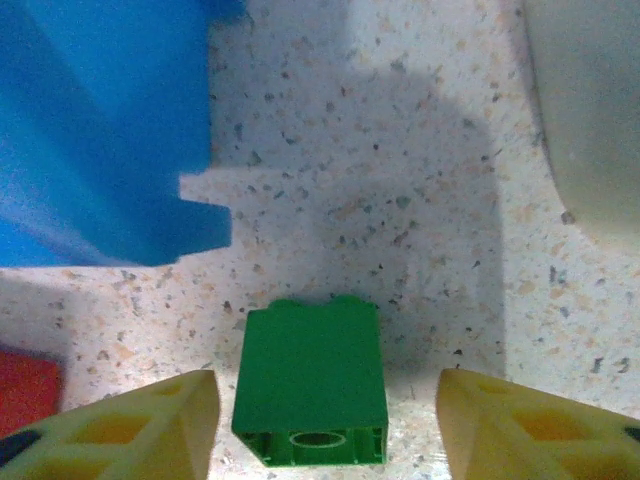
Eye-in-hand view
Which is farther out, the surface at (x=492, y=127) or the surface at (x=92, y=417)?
the surface at (x=492, y=127)
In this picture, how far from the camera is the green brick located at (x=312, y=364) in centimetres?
8.6 centimetres
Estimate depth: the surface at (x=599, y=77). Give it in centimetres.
7.3 centimetres
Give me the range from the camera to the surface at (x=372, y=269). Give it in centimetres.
10.5 centimetres
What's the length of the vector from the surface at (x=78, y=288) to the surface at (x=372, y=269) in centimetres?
8.5 centimetres
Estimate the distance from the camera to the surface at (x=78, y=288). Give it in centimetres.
11.3 centimetres
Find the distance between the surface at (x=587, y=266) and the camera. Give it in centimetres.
10.1 centimetres
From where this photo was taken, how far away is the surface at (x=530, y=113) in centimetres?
9.9 centimetres
